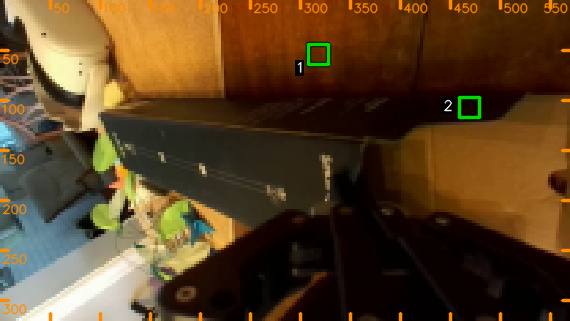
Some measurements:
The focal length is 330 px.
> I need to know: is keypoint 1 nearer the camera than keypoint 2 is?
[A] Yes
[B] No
[B] No
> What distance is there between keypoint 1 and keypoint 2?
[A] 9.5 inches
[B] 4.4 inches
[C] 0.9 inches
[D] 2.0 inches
[B] 4.4 inches
